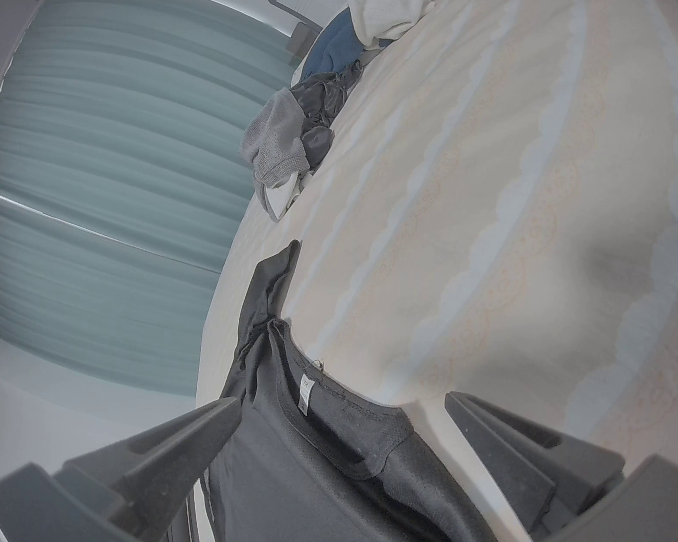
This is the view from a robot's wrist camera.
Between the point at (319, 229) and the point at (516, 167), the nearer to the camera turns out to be the point at (516, 167).
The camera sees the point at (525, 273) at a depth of 8.1 centimeters.
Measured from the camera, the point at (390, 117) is 21.1 centimeters away.
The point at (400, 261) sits 14.7 centimeters from the camera.
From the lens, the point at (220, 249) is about 152.5 centimeters away.
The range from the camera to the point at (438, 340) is 10.6 centimeters.
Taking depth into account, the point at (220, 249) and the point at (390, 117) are 160.5 centimeters apart.
